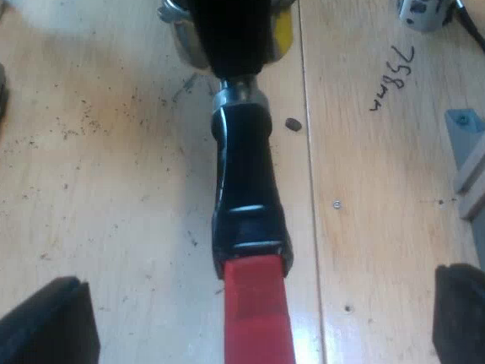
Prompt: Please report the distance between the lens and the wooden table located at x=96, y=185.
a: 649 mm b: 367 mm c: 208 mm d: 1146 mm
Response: b

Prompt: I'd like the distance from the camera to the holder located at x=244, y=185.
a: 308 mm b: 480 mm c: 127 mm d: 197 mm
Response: d

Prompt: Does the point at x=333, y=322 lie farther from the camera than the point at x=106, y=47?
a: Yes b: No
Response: b

